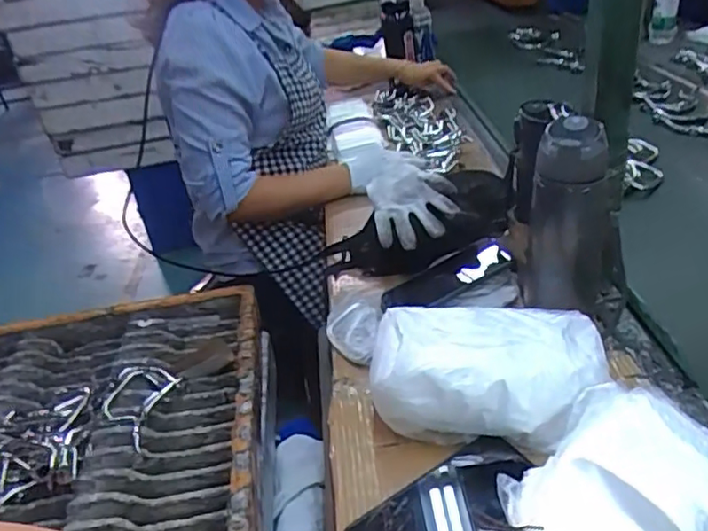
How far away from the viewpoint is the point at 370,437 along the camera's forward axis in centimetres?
59.0

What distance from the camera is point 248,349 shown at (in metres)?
0.871

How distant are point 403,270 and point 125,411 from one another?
1.316 ft

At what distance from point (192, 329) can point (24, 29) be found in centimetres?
164.3

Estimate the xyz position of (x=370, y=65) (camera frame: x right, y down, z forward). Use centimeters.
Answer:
(3.8, -45.8, 138.9)

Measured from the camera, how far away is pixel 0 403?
2.811 feet

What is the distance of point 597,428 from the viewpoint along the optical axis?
459 mm

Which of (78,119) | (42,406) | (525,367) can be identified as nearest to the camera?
(525,367)

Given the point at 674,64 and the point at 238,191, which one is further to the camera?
the point at 674,64

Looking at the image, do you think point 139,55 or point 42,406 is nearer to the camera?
point 42,406

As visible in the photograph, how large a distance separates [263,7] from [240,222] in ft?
1.263

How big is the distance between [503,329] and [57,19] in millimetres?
2072

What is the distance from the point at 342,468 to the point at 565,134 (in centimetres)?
37.3

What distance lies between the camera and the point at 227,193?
1006 mm

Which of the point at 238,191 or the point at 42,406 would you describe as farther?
the point at 238,191

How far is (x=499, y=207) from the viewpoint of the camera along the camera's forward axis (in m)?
0.765

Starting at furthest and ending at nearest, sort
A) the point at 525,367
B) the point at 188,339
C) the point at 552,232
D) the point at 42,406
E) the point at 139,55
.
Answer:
the point at 139,55
the point at 188,339
the point at 42,406
the point at 552,232
the point at 525,367

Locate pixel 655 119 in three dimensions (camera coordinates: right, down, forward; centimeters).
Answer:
(57.1, -27.7, 112.5)

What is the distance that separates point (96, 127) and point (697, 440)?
212.3 cm

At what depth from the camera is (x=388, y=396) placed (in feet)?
1.788

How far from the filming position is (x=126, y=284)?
101.92 inches

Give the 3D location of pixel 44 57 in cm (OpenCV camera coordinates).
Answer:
(-109.2, -73.8, 220.7)

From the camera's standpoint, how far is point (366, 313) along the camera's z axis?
2.342ft
